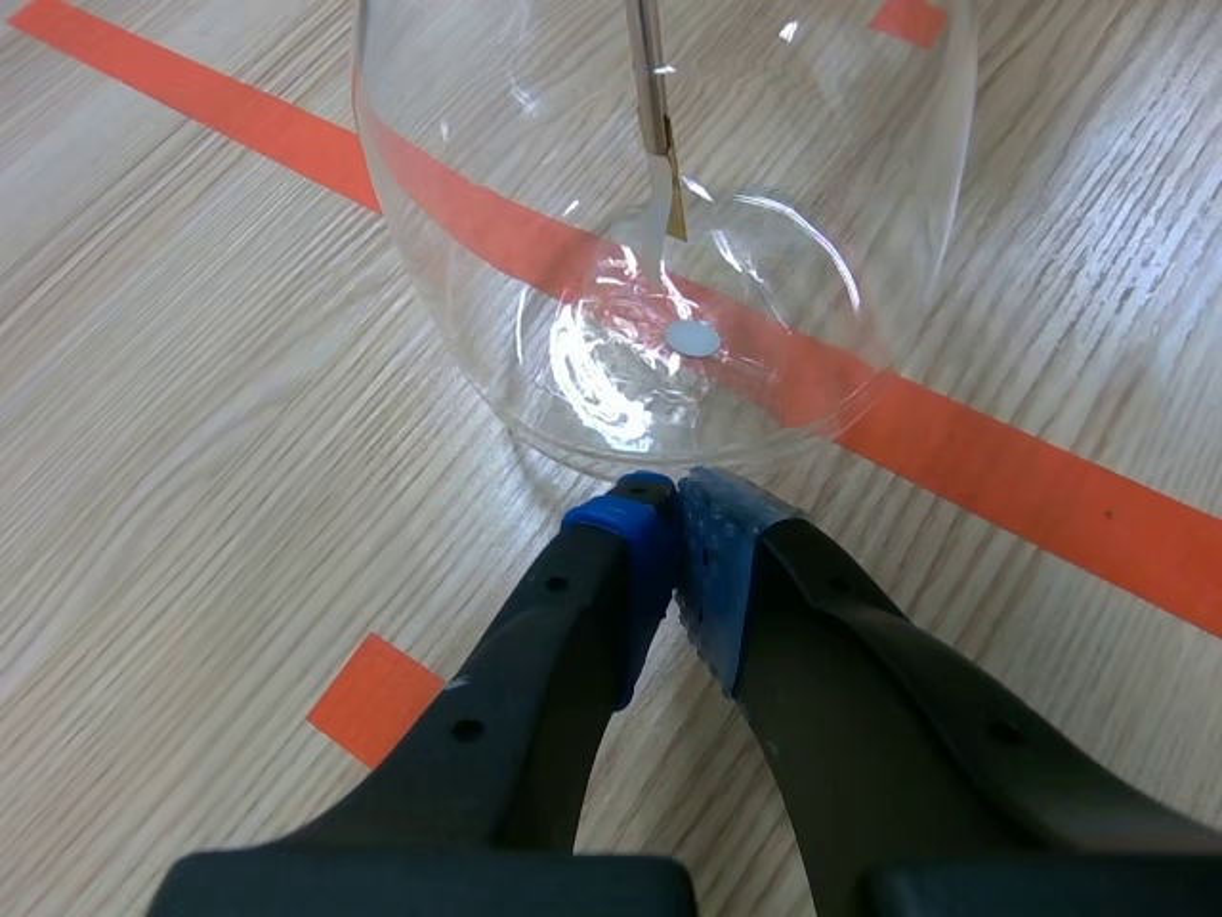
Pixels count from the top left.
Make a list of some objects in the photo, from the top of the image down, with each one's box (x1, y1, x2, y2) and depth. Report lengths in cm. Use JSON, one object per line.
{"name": "clear glass bowl", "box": [355, 0, 976, 474], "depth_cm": 16.5}
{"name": "red tape strip", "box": [11, 0, 1222, 634], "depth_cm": 12.8}

